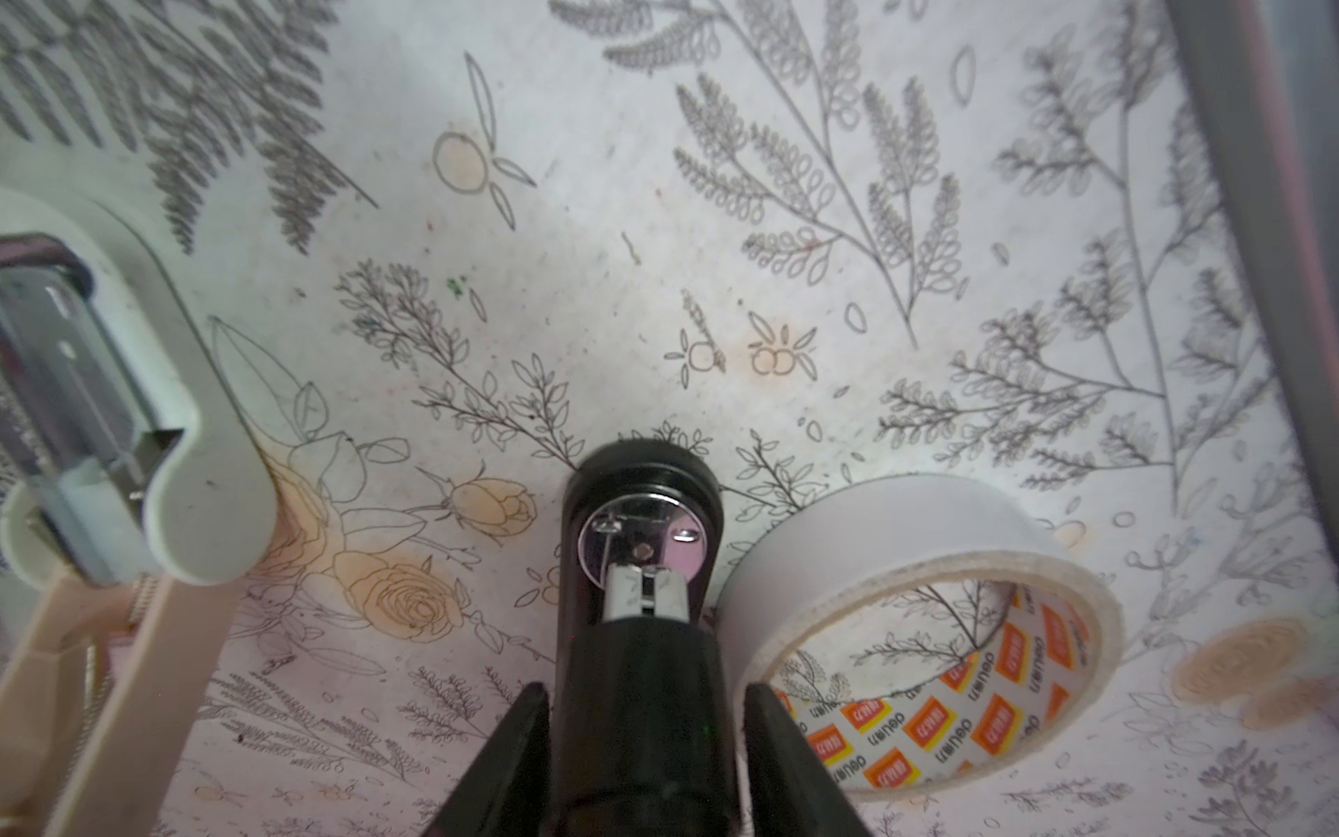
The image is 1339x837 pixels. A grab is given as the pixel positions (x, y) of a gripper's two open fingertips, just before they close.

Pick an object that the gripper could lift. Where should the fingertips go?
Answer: [[974, 589], [1105, 529]]

